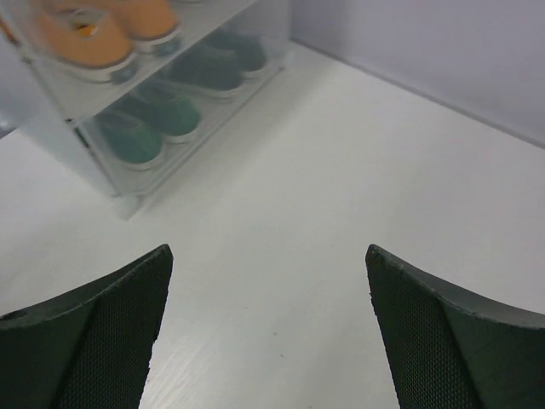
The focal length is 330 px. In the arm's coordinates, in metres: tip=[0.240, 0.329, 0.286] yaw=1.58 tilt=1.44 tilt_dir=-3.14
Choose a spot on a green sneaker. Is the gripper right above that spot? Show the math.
Green sneaker: pixel (209, 72)
Spot straight below the gripper: (268, 355)
Gap right in the image ≈ -0.089 m
Gap up in the image ≈ 0.394 m
Image right, in the arm's axes = (cos(yaw), sin(yaw)) = (cos(1.58), sin(1.58)) = (-0.009, 1.000)
Image up, in the arm's axes = (-sin(yaw), cos(yaw)) = (-1.000, -0.009)
Move = gap right · image right + gap up · image up = -0.089 · (-0.009, 1.000) + 0.394 · (-1.000, -0.009) = (-0.393, -0.093) m
Target = tip + move = (0.240, 0.329) + (-0.393, -0.093) = (-0.153, 0.236) m
Distance to move = √((-0.393)² + (-0.093)²) = 0.404 m
Lined up (within 0.02 m)? 0.404 ≥ 0.02, so no
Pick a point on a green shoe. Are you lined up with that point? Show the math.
Green shoe: pixel (137, 145)
Spot straight below the gripper: (268, 355)
Gap right in the image ≈ -0.174 m
Gap up in the image ≈ 0.250 m
Image right, in the arm's axes = (cos(yaw), sin(yaw)) = (cos(1.58), sin(1.58)) = (-0.009, 1.000)
Image up, in the arm's axes = (-sin(yaw), cos(yaw)) = (-1.000, -0.009)
Move = gap right · image right + gap up · image up = -0.174 · (-0.009, 1.000) + 0.250 · (-1.000, -0.009) = (-0.248, -0.176) m
Target = tip + move = (0.240, 0.329) + (-0.248, -0.176) = (-0.008, 0.153) m
Distance to move = √((-0.248)² + (-0.176)²) = 0.304 m
Lined up (within 0.02 m)? 0.304 ≥ 0.02, so no
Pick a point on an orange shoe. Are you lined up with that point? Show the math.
Orange shoe: pixel (89, 46)
Spot straight below the gripper: (268, 355)
Gap right in the image ≈ -0.185 m
Gap up in the image ≈ 0.268 m
Image right, in the arm's axes = (cos(yaw), sin(yaw)) = (cos(1.58), sin(1.58)) = (-0.009, 1.000)
Image up, in the arm's axes = (-sin(yaw), cos(yaw)) = (-1.000, -0.009)
Move = gap right · image right + gap up · image up = -0.185 · (-0.009, 1.000) + 0.268 · (-1.000, -0.009) = (-0.266, -0.187) m
Target = tip + move = (0.240, 0.329) + (-0.266, -0.187) = (-0.026, 0.142) m
Distance to move = √((-0.266)² + (-0.187)²) = 0.325 m
Lined up (within 0.02 m)? 0.325 ≥ 0.02, so no
